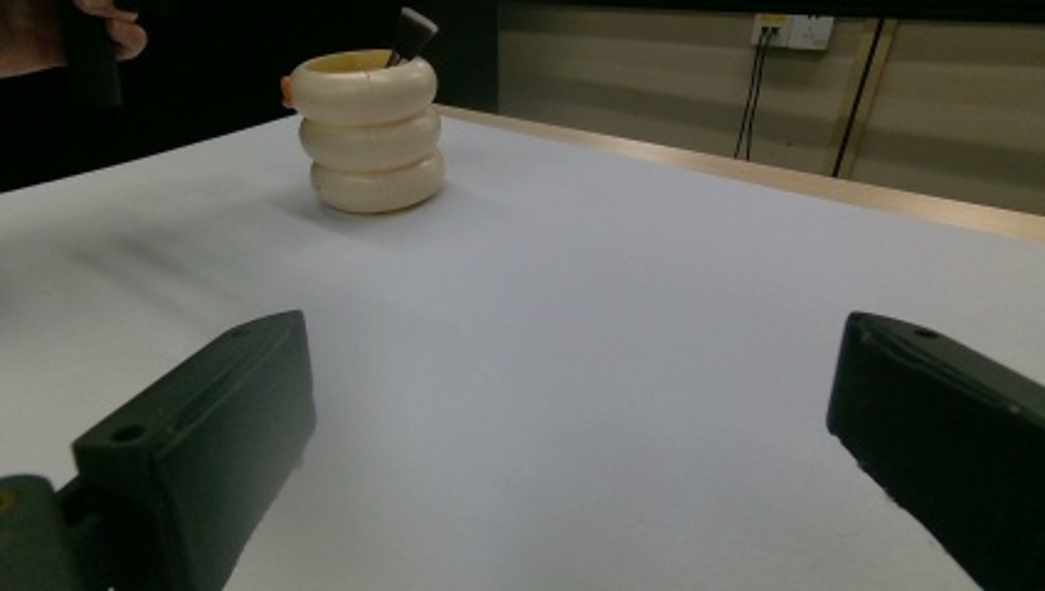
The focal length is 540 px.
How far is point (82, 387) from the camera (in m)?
0.249
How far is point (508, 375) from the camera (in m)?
0.245
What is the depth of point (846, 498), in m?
0.186
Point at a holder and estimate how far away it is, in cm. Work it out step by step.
Position in the image: (370, 131)
Endpoints: (301, 143), (440, 119)
Span in the image = √((440 - 301)² + (143 - 119)²) = 141 px
Physical span ≈ 9.8 cm
Distance from the camera = focal length · physical span / span in the image = 540 · 9.8 / 141 = 37.5 cm
